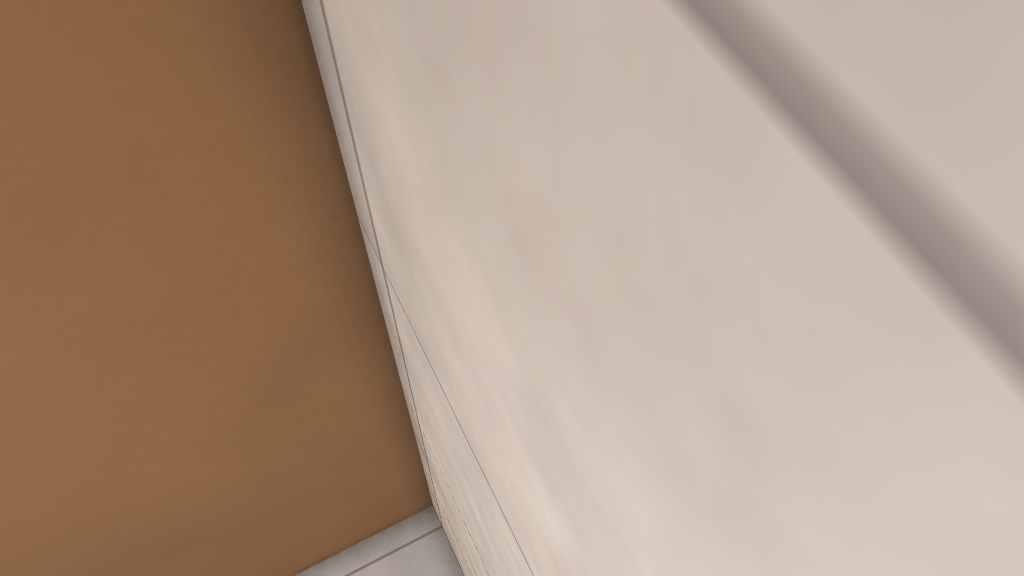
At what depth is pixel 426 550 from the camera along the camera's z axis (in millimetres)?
1155

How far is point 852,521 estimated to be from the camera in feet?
0.223

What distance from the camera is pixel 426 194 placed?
0.644 ft

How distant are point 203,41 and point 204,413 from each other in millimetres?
338

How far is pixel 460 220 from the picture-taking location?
0.171 meters

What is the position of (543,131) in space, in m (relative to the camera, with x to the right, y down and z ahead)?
(0.005, -0.024, 0.101)

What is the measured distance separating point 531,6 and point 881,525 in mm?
73

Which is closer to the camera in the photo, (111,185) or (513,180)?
(513,180)

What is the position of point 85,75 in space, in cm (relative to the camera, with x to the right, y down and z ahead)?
(-16.4, -8.1, 25.5)

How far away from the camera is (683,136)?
6.9cm

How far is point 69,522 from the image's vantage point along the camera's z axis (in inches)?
22.03

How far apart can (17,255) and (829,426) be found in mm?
358

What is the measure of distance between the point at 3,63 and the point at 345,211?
18.2cm

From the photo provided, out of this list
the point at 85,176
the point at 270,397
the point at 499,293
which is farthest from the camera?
the point at 270,397

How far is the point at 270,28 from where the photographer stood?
276 mm

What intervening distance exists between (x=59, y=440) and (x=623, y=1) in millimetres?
515

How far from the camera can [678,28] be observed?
0.063 m

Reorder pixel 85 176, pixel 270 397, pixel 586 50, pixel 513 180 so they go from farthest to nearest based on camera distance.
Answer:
pixel 270 397 > pixel 85 176 > pixel 513 180 > pixel 586 50

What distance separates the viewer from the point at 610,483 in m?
0.140

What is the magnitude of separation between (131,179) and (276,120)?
7.0 cm

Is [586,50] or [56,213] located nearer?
[586,50]

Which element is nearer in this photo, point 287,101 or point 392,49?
point 392,49

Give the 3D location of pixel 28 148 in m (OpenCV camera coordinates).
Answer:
(-0.195, -0.056, 0.268)
